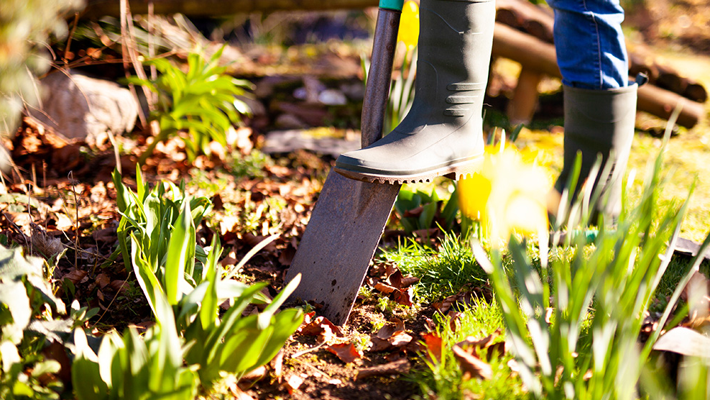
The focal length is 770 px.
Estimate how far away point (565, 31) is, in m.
1.255
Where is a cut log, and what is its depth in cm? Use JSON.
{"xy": [547, 67], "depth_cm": 194.8}
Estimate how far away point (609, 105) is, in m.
1.250
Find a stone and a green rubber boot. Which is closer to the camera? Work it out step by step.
Stone: pixel (85, 106), depth ≈ 166.9 cm
Green rubber boot: pixel (437, 98), depth ≈ 115.5 cm
Depths: 115.5 < 166.9
Answer: green rubber boot
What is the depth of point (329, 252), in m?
1.133
